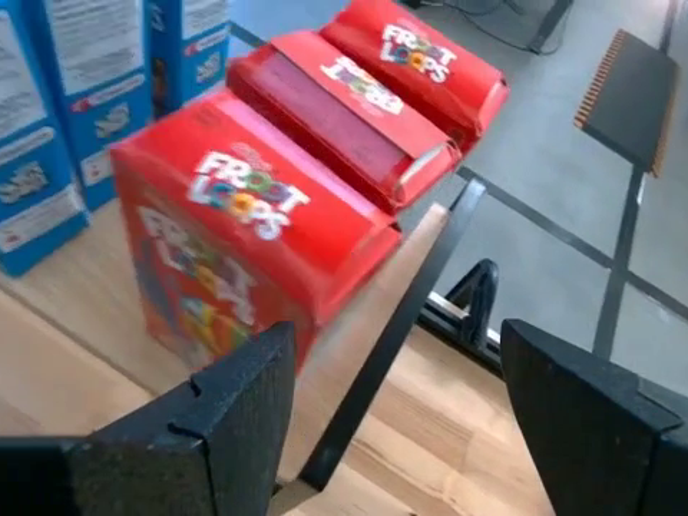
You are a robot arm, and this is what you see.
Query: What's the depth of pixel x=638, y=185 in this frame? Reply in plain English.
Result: In this image, the depth of pixel x=638, y=185 is roughly 2.21 m.
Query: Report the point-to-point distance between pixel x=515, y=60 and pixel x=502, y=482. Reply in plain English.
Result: The distance of pixel x=515, y=60 from pixel x=502, y=482 is about 2.61 m.
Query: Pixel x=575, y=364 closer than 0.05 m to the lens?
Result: nope
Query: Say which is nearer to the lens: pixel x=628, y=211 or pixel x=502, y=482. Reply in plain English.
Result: Out of pixel x=628, y=211 and pixel x=502, y=482, closest to the camera is pixel x=502, y=482.
